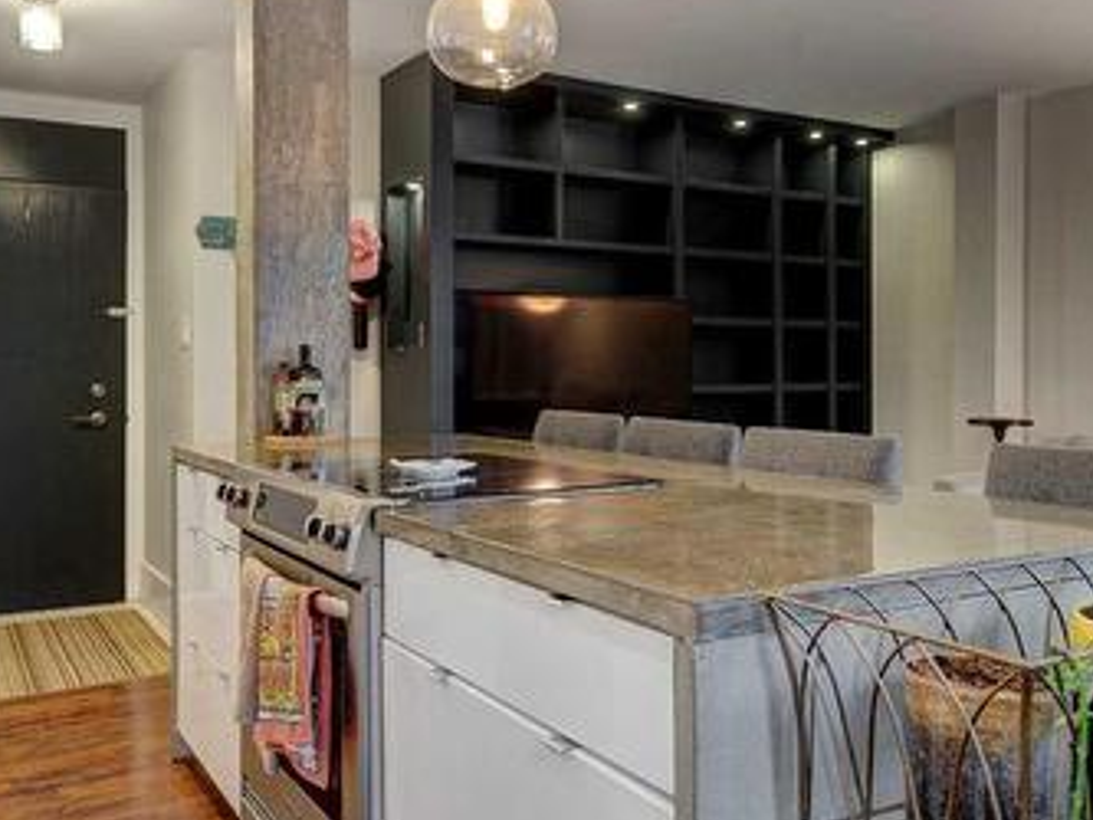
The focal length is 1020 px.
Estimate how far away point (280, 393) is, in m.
2.94
